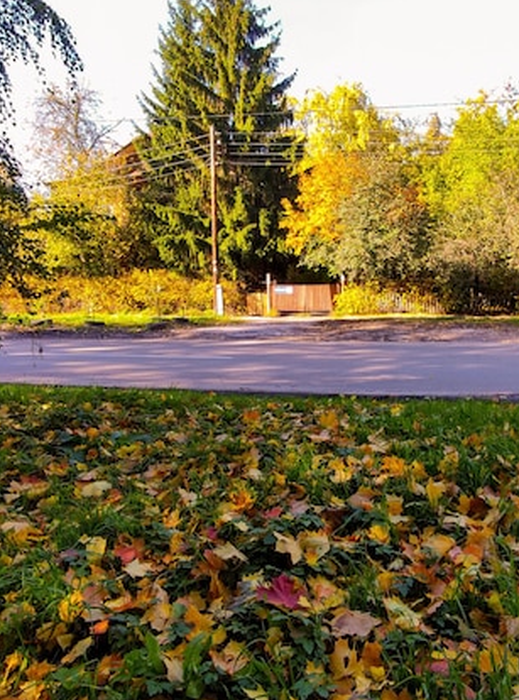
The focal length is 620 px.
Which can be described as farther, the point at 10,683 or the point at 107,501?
the point at 107,501

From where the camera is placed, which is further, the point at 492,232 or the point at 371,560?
the point at 492,232

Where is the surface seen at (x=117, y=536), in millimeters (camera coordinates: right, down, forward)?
(-637, 840, 2749)

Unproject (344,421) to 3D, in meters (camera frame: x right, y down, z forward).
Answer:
(0.67, 0.57, 4.87)

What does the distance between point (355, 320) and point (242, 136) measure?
44.0 feet

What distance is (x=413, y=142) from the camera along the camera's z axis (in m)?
30.5

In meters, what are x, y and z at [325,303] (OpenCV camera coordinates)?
(2.94, -2.02, 27.80)

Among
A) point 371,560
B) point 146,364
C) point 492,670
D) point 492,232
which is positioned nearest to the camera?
point 492,670

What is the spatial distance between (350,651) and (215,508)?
1.24m

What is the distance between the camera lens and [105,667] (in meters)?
1.78

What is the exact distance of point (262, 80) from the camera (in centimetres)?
3030

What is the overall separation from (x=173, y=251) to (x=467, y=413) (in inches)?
1042

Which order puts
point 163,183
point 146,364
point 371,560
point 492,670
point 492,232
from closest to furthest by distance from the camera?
point 492,670 → point 371,560 → point 146,364 → point 492,232 → point 163,183

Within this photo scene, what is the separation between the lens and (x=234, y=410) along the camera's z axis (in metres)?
5.51

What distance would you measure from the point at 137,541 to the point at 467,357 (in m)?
9.52

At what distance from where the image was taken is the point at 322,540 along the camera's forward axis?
2537mm

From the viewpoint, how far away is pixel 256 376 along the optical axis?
29.9ft

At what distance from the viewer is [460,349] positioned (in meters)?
12.9

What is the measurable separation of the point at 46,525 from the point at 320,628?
158 centimetres

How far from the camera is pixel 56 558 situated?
2.53 meters

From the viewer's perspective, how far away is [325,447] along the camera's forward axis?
161 inches

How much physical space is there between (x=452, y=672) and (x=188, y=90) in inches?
1266
